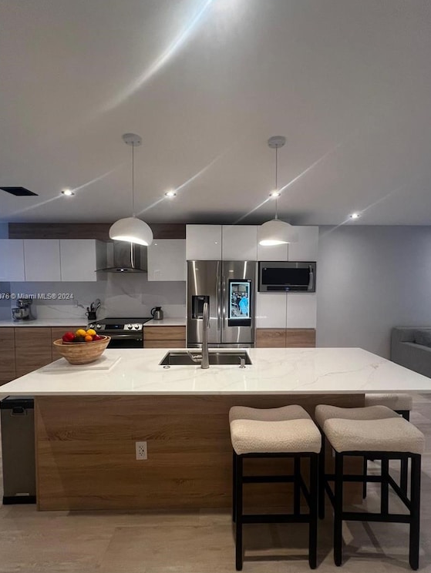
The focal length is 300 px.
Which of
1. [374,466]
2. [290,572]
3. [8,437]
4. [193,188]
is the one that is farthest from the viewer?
[193,188]

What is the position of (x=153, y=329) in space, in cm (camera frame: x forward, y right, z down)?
(410, -84, 59)

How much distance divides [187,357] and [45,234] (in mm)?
3520

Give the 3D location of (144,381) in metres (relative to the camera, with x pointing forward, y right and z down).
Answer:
(1.73, -0.41, 0.55)

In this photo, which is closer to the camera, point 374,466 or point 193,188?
point 374,466

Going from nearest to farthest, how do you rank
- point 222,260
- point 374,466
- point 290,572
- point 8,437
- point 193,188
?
1. point 290,572
2. point 8,437
3. point 374,466
4. point 193,188
5. point 222,260

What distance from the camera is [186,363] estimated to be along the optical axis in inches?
85.8

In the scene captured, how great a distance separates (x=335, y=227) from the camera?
188 inches

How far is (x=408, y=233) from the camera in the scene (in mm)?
4785

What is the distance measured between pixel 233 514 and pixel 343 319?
3.70 m

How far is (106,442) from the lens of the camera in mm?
1833

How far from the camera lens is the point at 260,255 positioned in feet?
13.1

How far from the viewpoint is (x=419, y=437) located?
4.66 ft

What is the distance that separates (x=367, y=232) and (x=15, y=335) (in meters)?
5.38

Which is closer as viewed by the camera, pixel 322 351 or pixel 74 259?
pixel 322 351

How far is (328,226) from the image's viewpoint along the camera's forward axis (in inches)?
188

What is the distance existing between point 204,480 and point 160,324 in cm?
247

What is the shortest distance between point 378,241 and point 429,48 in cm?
388

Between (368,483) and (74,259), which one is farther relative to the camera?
(74,259)

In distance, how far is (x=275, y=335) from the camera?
4.01 metres

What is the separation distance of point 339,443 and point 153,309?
3.66m

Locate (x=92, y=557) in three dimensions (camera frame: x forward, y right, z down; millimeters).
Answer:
(1495, -624, 1388)

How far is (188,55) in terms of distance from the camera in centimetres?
134
